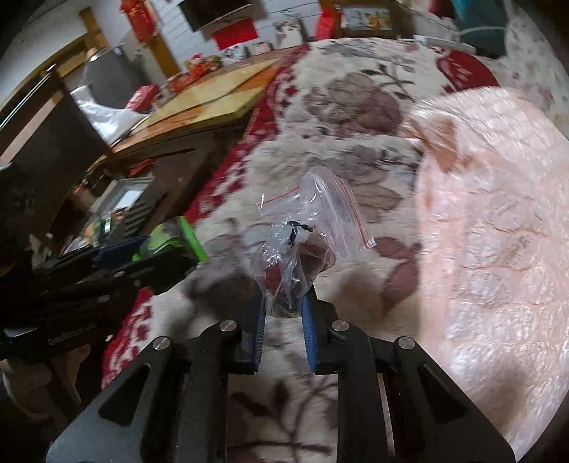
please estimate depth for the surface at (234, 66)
Maybe 1384 millimeters.
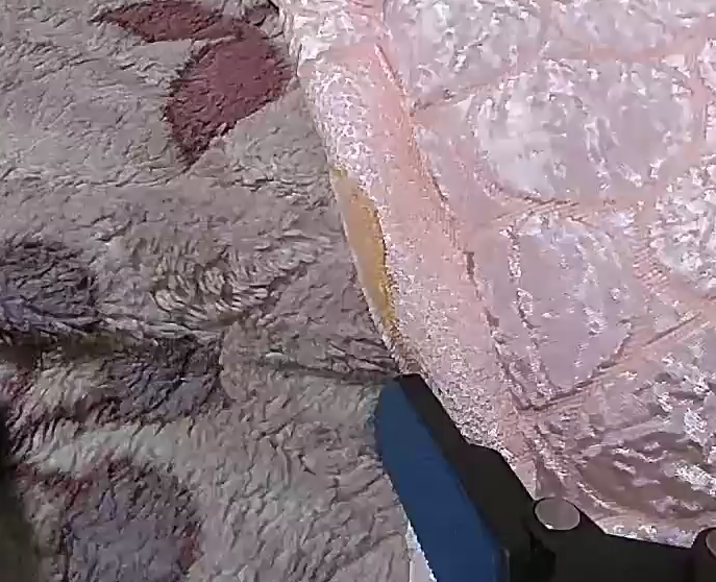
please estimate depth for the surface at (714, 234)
Maybe 87 millimeters.
